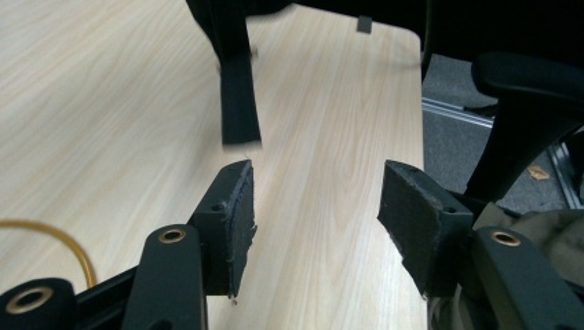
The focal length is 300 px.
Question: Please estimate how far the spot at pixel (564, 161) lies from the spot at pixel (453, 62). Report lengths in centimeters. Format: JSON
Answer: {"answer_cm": 75}

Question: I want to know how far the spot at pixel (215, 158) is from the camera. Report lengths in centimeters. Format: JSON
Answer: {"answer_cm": 27}

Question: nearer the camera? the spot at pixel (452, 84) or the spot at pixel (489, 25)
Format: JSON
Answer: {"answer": "spot at pixel (489, 25)"}

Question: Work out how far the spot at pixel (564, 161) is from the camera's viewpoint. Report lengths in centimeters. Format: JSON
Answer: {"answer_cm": 128}

